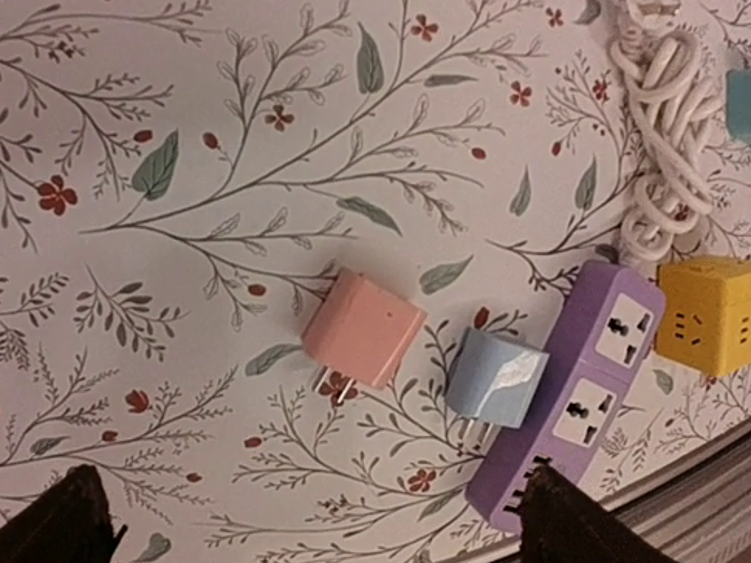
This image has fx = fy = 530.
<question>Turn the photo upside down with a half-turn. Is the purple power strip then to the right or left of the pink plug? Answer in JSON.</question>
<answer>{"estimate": "left"}</answer>
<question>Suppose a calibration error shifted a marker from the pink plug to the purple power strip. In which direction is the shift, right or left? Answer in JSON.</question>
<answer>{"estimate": "right"}</answer>
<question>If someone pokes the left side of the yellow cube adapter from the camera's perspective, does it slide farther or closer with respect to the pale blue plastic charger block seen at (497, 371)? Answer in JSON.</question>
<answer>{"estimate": "farther"}</answer>
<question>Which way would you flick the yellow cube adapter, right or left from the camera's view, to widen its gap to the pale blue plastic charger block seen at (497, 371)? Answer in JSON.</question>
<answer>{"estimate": "right"}</answer>
